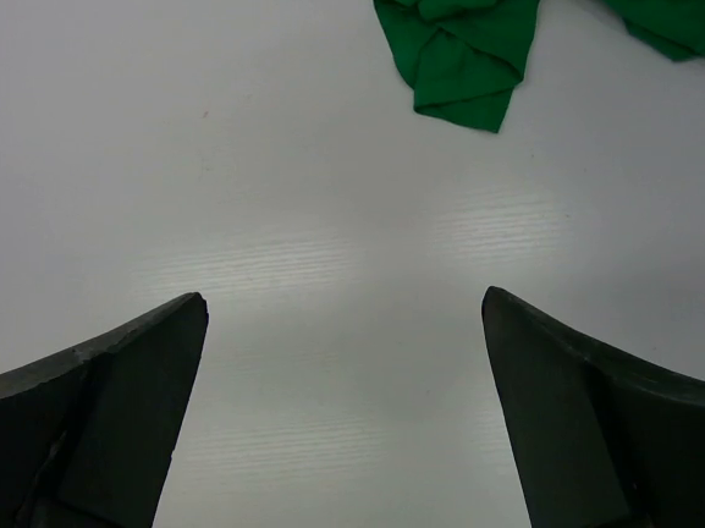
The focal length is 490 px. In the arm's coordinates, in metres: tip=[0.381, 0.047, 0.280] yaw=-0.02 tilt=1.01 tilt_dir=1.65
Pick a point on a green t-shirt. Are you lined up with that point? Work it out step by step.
Green t-shirt: pixel (457, 14)
Spot straight below the gripper: (408, 301)
Error right in the picture: about 0.049 m
Error up in the picture: about 0.225 m
Picture right, in the arm's axes = (cos(yaw), sin(yaw)) = (cos(-0.02), sin(-0.02)) = (1.000, -0.020)
Picture up, in the arm's axes = (-sin(yaw), cos(yaw)) = (0.020, 1.000)
Move = error right * picture right + error up * picture up = 0.049 * (1.000, -0.020) + 0.225 * (0.020, 1.000) = (0.054, 0.224) m
Target = tip + move = (0.381, 0.047) + (0.054, 0.224) = (0.435, 0.271) m
Length of the move = sqrt(0.054^2 + 0.224^2) = 0.230 m
Lined up (within 0.02 m)? 0.230 >= 0.02, so no
